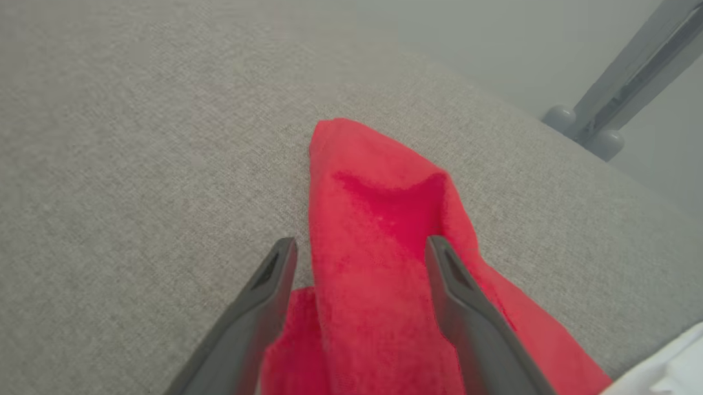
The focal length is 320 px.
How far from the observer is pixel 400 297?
117mm

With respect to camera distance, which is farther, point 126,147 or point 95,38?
point 95,38

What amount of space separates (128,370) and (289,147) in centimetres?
11.1

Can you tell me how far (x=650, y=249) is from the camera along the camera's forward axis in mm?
178

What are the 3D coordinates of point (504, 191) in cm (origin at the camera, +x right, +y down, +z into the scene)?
(8.6, -0.3, 17.9)

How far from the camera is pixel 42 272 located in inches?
4.57

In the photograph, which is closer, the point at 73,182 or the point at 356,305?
the point at 356,305

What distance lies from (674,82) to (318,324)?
0.495 meters

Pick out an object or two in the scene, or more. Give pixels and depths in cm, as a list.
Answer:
- garment (369, 204): 13.1 cm

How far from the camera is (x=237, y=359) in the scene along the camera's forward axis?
0.208 ft

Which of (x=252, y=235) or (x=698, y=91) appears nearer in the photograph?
(x=252, y=235)

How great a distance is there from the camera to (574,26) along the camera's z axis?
1.223ft

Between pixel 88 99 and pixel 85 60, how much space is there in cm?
3.6

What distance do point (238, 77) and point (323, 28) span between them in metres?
0.093

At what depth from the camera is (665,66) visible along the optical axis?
0.350 m

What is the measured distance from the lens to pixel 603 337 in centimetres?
13.8

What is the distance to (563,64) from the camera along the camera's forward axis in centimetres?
40.9

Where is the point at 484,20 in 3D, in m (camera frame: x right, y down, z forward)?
(0.182, -0.242, 0.426)
